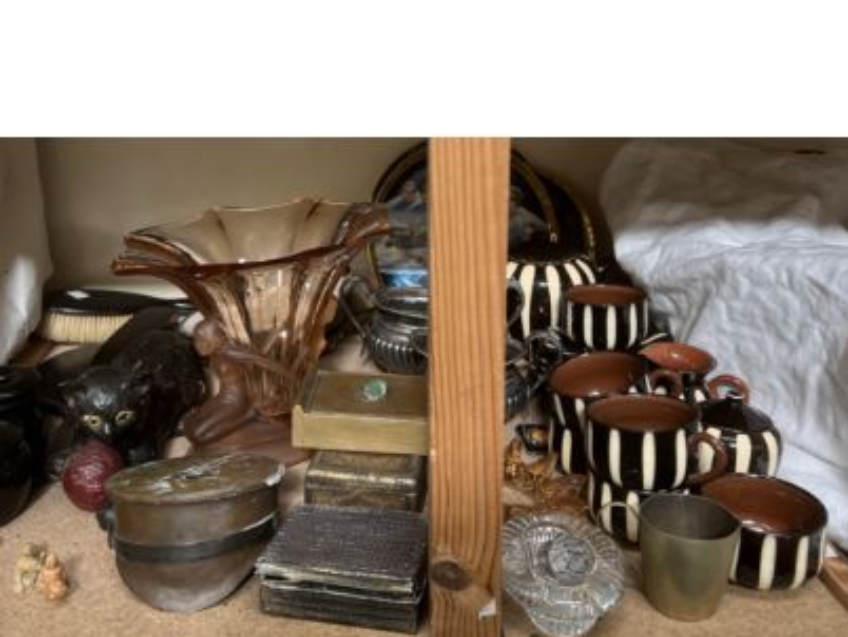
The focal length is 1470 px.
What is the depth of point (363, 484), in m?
1.092
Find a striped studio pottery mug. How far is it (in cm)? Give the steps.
Position in the image: (648, 441)
Opposite edges: (585, 429), (726, 460)
Size in the image = √((726 − 585)² + (460 − 429)²) = 144 px
Physical size ≈ 10.5 cm
Distance from the camera = focal length × physical size / size in the image = 1470 × 10.5 / 144 = 107.2 cm
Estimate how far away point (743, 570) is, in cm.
102.5
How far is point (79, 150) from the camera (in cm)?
150.4
